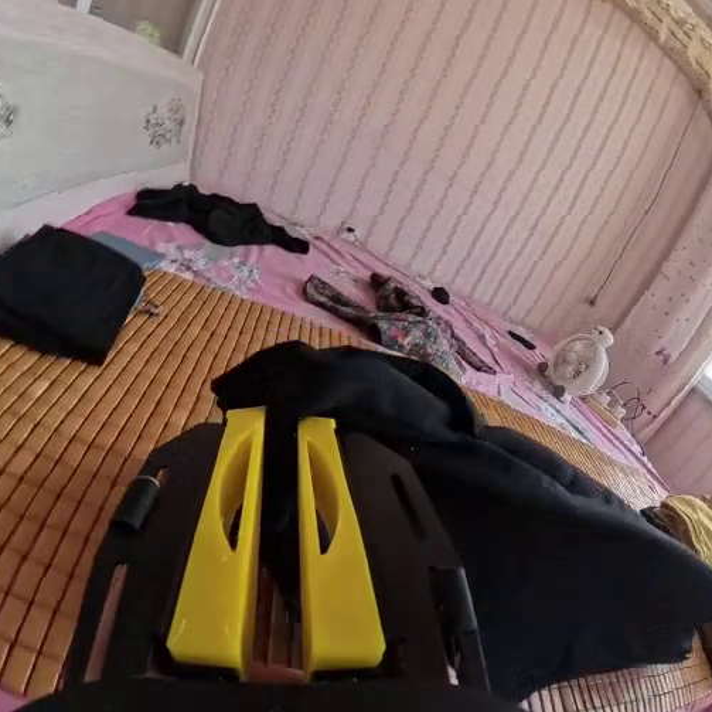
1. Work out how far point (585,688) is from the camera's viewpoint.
approximately 0.39 m
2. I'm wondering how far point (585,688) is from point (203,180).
approximately 2.18 m
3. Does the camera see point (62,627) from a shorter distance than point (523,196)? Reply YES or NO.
YES
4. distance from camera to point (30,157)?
approximately 0.57 m
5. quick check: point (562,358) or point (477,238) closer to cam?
point (562,358)
